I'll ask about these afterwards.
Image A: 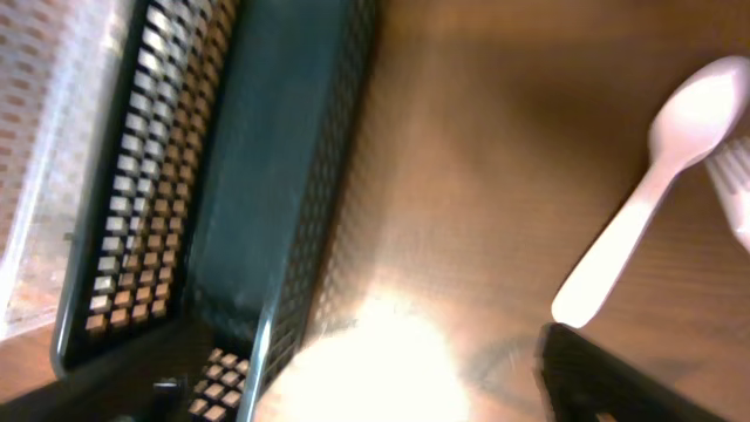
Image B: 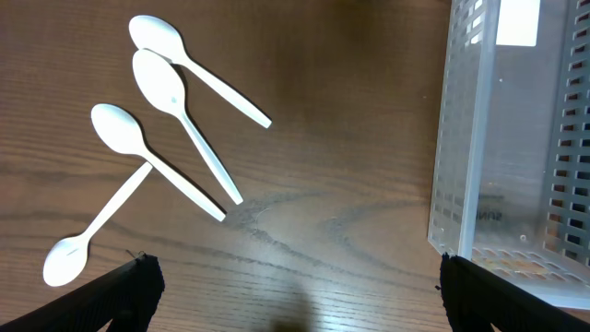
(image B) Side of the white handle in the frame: left.
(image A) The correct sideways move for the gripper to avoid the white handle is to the left.
